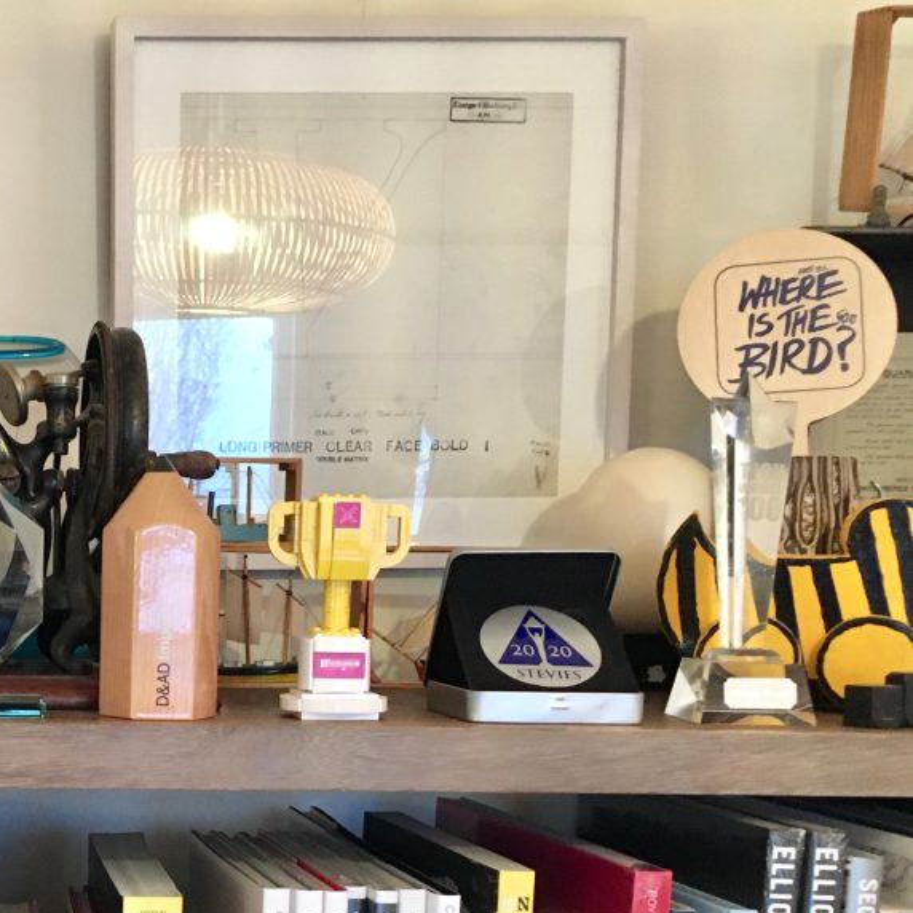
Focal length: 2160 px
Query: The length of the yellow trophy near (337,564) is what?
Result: 14 cm
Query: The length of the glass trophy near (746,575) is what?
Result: 21 cm
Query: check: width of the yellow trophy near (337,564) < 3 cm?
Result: nope
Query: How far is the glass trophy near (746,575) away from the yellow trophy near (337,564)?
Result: 26 cm
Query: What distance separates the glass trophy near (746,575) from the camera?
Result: 133 cm
